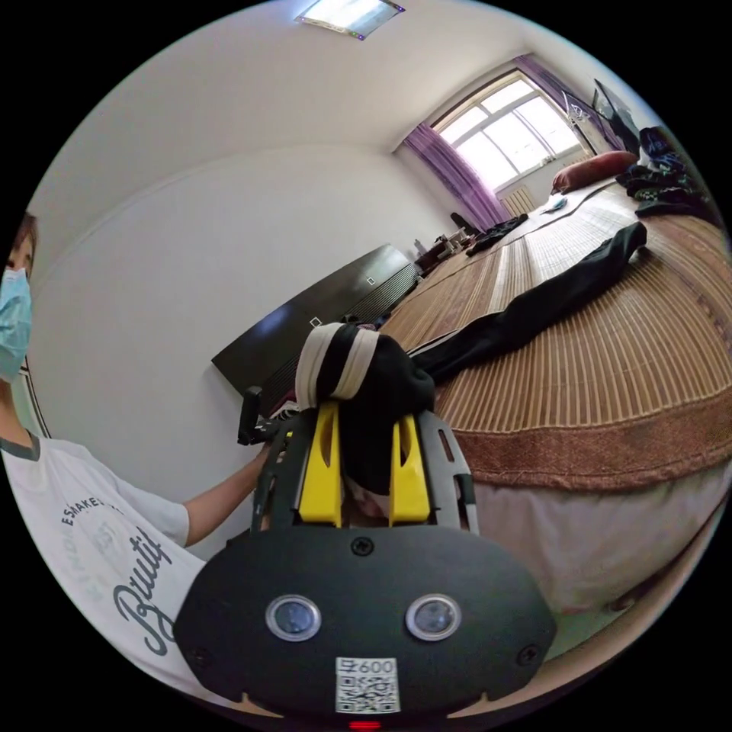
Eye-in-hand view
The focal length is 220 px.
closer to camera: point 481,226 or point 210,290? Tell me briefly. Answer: Of point 481,226 and point 210,290, the one in front from the camera's view is point 210,290.
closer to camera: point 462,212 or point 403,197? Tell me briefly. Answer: Of point 462,212 and point 403,197, the one in front from the camera's view is point 403,197.
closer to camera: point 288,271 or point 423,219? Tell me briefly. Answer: Of point 288,271 and point 423,219, the one in front from the camera's view is point 288,271.
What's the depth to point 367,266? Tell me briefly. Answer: From where the picture was taken, point 367,266 is about 2.16 m away.
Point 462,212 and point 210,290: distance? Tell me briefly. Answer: distance from point 462,212 to point 210,290 is roughly 4.68 m
